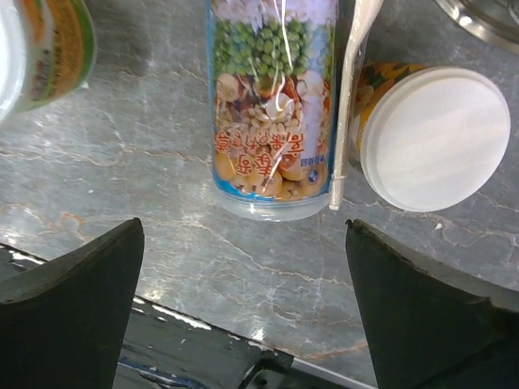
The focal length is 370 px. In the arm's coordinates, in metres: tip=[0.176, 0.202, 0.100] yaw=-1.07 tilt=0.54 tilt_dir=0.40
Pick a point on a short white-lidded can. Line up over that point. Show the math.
Short white-lidded can: pixel (433, 138)
Spot straight below the gripper: (240, 204)
Offset right in the picture ≈ 0.083 m
Offset up in the picture ≈ 0.035 m
Picture right, in the arm's axes = (cos(yaw), sin(yaw)) = (cos(-1.07), sin(-1.07)) = (0.480, -0.877)
Picture up, in the arm's axes = (-sin(yaw), cos(yaw)) = (0.877, 0.480)
Move = offset right × picture right + offset up × picture up = 0.083 × (0.480, -0.877) + 0.035 × (0.877, 0.480) = (0.071, -0.056) m
New position = tip + move = (0.176, 0.202) + (0.071, -0.056) = (0.247, 0.146) m
Length of the move = √(0.071² + (-0.056)²) = 0.090 m
Lined up to begin with (within 0.02 m)? 0.090 ≥ 0.02, so no
